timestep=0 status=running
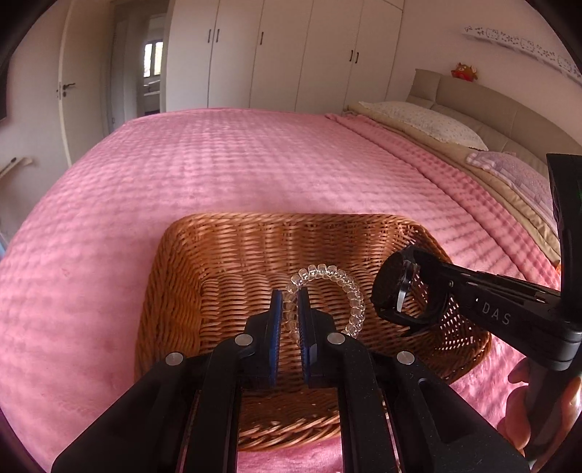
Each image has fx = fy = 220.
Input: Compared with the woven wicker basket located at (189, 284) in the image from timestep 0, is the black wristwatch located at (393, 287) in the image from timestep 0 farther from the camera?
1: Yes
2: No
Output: 2: No
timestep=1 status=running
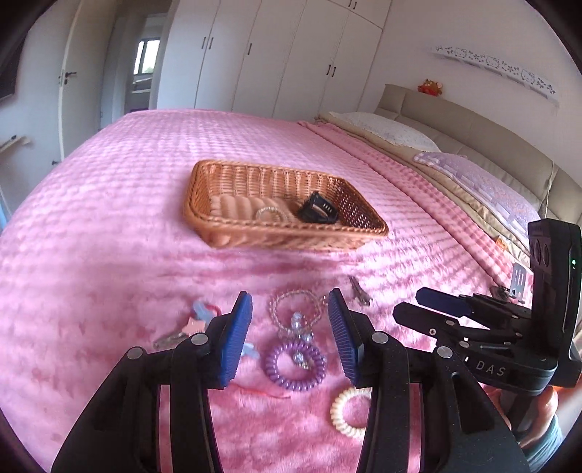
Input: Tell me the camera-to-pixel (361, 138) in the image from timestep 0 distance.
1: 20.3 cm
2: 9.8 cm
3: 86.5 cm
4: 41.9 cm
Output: 3: 86.5 cm
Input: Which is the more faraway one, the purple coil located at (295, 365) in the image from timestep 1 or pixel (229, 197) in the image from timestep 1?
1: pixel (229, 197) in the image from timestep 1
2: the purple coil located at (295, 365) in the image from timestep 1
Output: 1: pixel (229, 197) in the image from timestep 1
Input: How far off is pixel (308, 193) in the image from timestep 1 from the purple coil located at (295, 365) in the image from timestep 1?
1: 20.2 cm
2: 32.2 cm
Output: 2: 32.2 cm
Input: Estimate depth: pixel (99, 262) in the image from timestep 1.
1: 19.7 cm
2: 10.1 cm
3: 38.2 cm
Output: 1: 19.7 cm
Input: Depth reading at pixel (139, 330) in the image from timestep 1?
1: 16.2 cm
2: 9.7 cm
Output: 1: 16.2 cm
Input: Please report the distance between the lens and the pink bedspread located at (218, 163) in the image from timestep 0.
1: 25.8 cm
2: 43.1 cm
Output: 2: 43.1 cm
